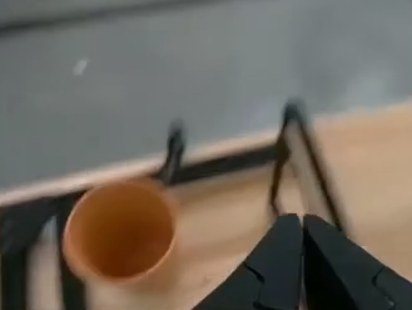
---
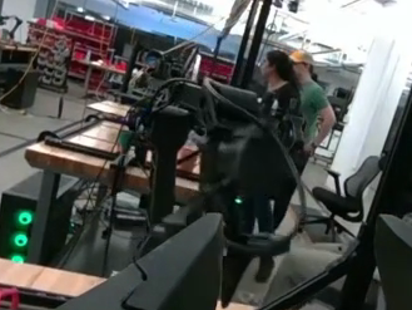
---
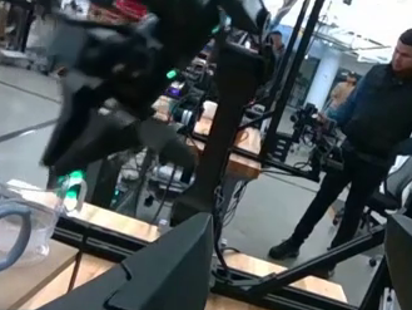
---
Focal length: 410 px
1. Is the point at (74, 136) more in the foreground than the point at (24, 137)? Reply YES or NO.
YES.
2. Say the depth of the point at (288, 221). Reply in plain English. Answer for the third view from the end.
Approximately 97mm.
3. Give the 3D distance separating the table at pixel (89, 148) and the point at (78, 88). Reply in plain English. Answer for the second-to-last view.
I get 3727mm.
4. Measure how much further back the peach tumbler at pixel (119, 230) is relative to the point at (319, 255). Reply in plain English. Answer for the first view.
Around 321mm deeper.
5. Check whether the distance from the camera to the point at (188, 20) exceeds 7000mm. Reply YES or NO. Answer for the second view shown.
NO.
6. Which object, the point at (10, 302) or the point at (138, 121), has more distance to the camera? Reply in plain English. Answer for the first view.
The point at (138, 121) is further away.
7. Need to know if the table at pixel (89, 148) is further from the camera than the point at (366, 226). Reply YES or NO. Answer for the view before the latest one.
YES.
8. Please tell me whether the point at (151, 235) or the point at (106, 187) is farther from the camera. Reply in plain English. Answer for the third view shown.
The point at (106, 187) sits farther back.
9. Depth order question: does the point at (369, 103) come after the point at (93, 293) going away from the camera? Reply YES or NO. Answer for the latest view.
YES.
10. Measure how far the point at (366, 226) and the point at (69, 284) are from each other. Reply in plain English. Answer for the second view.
About 576mm.
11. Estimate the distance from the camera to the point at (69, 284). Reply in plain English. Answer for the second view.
Its depth is about 829mm.
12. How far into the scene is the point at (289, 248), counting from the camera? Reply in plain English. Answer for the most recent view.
Looks like 2858mm.
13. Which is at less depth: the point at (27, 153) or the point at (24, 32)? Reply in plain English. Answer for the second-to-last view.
The point at (27, 153), it seems.
